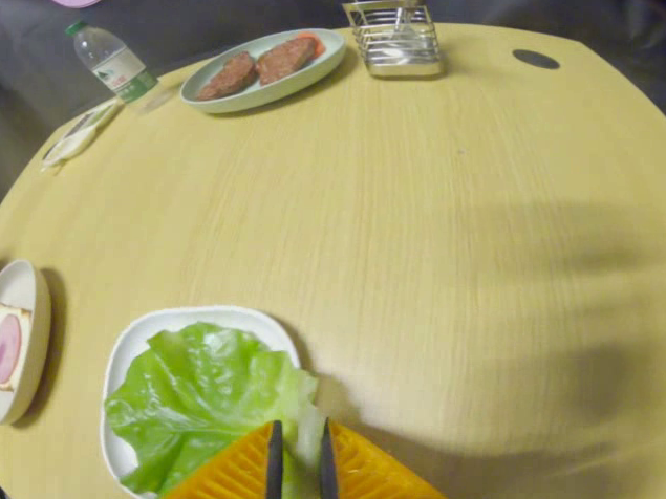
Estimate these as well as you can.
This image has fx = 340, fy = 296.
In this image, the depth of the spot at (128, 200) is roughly 309 mm.
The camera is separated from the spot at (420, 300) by 183 mm.
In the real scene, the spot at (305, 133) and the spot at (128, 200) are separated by 194 mm, point to point.
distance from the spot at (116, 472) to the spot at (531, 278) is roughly 287 mm
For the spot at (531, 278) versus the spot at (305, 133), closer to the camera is the spot at (531, 278).
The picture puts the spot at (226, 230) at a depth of 246 mm.
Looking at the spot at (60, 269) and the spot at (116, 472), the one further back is the spot at (60, 269).
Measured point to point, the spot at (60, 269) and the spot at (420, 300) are 359 mm apart.
